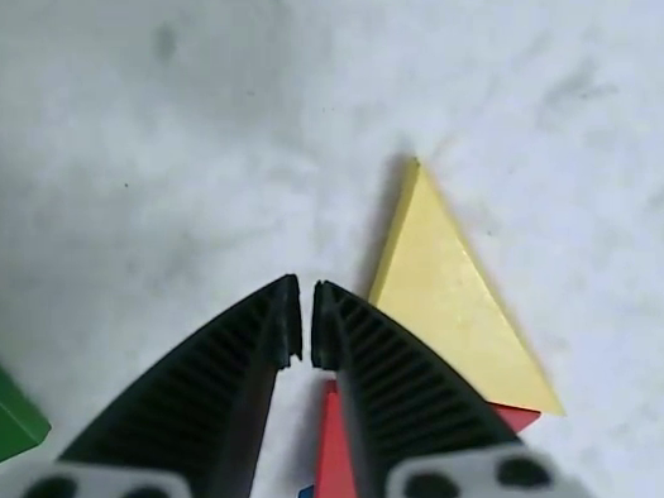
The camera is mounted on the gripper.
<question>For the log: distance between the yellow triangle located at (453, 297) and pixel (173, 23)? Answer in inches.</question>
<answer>It's about 3.9 inches.</answer>
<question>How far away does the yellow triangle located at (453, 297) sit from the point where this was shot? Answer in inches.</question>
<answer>6.1 inches, roughly.</answer>
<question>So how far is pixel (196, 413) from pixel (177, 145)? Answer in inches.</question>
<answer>3.1 inches</answer>
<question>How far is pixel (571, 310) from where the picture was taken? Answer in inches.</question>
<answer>Roughly 6.5 inches.</answer>
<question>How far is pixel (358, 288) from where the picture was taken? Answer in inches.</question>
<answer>That's 6.5 inches.</answer>
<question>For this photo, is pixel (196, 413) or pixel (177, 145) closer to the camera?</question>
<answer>It's pixel (196, 413).</answer>
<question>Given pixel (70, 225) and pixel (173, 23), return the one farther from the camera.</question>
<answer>Looks like pixel (70, 225).</answer>
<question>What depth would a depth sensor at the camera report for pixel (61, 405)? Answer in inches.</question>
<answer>7.3 inches, roughly.</answer>
